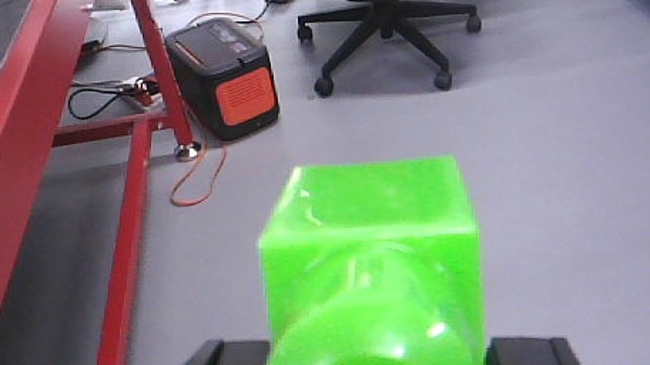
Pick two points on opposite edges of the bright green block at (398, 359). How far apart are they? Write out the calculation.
Actual size: about 2.9 cm
Endpoints: (269, 363), (482, 357)
Size in the image = sqrt((482 - 269)^2 + (363 - 357)^2) = 213 px
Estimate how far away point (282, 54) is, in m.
2.451
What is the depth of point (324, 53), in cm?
243.0
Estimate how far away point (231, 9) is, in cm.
276.4
